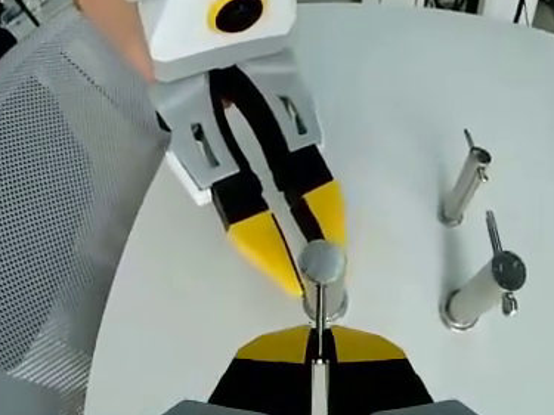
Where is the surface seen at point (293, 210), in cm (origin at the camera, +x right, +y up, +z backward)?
(0.8, -0.2, -16.0)

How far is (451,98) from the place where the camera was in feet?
0.85

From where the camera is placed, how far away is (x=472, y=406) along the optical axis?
4.82 inches

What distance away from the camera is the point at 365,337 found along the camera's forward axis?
9.8 cm

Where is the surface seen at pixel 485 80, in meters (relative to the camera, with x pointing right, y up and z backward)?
(0.229, 0.140, -0.270)

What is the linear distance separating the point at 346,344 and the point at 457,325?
9.8cm

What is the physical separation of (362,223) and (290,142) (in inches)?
3.08

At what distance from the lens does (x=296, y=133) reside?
161 millimetres

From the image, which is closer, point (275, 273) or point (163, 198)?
point (275, 273)

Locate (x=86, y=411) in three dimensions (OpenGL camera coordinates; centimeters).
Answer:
(-13.3, -14.0, -14.9)

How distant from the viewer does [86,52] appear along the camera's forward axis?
222mm

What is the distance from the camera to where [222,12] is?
11.1 cm

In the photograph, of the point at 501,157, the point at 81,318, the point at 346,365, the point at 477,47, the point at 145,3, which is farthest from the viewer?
the point at 477,47

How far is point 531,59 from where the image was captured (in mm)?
290

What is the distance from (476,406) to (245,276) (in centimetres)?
16.2

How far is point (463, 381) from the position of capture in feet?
0.43

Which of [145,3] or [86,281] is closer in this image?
[145,3]

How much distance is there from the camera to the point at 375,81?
0.936 ft

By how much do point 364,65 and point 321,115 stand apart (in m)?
0.10

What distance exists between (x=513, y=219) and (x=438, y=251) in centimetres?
7.0

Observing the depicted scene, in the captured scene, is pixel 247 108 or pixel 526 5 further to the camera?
pixel 526 5

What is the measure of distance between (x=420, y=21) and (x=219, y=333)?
461mm

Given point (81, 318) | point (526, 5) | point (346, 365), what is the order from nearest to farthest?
1. point (346, 365)
2. point (81, 318)
3. point (526, 5)
